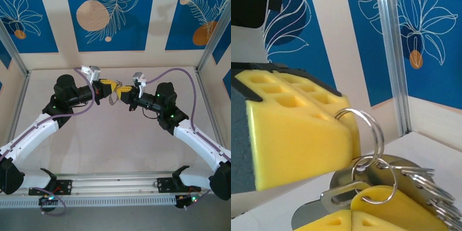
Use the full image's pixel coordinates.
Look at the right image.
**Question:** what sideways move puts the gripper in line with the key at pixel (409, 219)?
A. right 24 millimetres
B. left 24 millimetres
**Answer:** A.

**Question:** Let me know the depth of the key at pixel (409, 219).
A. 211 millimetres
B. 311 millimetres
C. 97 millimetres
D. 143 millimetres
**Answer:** C.

